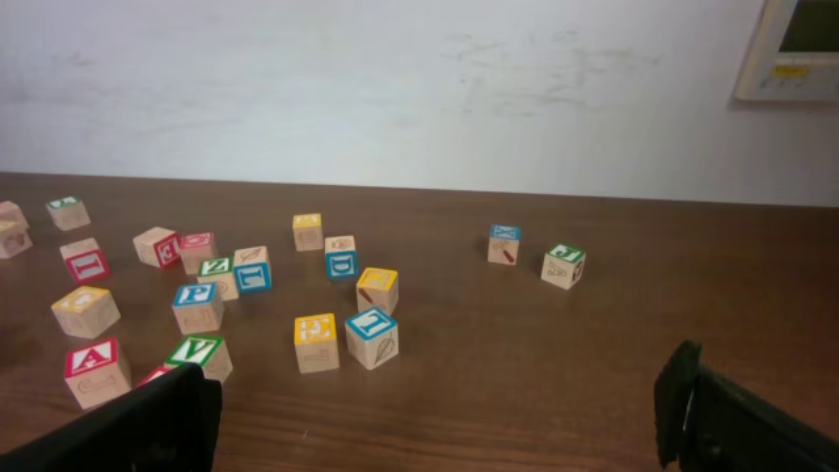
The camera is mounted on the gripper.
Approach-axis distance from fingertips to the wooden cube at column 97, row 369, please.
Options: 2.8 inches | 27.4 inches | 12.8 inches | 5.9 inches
5.9 inches
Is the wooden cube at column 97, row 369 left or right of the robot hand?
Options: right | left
left
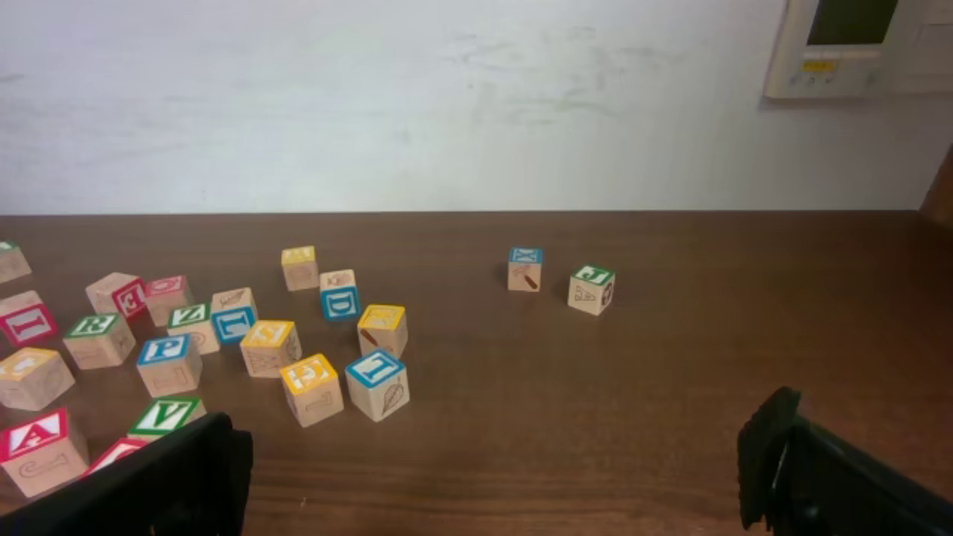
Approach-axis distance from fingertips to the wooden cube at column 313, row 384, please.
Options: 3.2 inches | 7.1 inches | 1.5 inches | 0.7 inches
7.1 inches
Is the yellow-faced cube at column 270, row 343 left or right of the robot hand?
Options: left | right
left
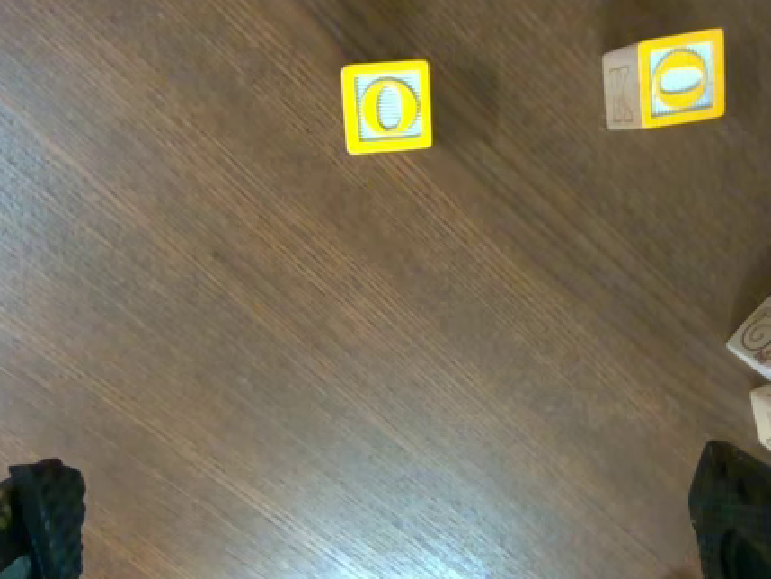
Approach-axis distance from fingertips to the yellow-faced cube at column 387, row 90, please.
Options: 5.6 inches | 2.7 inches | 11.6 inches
5.6 inches
